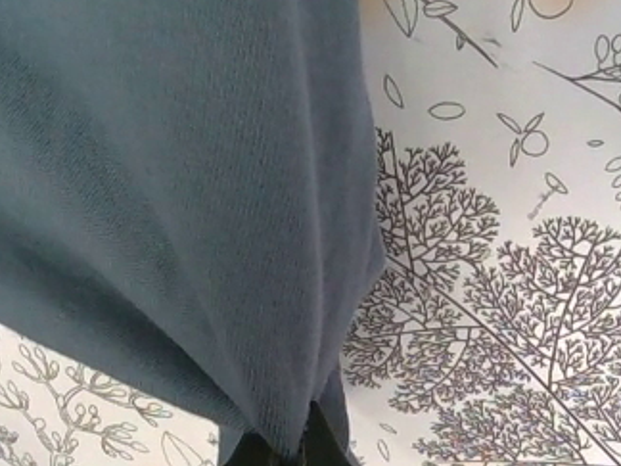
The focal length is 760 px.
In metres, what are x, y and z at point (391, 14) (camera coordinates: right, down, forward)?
(0.016, -0.044, 0.158)

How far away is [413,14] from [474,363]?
9.2cm

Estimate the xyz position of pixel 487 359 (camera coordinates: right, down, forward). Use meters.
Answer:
(0.047, 0.034, 0.198)

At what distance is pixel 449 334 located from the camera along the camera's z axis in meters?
0.20

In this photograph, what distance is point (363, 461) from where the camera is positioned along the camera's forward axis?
0.23 meters

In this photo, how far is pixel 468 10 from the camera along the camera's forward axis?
154 mm

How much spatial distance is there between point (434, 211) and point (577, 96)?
40 millimetres

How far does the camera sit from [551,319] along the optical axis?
186 mm

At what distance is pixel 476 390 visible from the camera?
204 mm

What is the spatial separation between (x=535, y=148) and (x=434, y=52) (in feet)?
0.10

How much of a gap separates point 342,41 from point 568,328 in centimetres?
9.1

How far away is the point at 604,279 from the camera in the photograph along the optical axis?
6.99 inches

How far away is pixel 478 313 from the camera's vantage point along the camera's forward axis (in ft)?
0.63

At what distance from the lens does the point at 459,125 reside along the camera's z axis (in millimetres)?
167

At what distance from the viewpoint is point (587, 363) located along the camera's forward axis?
0.19 metres

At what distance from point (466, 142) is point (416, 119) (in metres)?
0.01

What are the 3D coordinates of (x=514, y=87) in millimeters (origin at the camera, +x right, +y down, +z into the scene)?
(42, -30, 160)
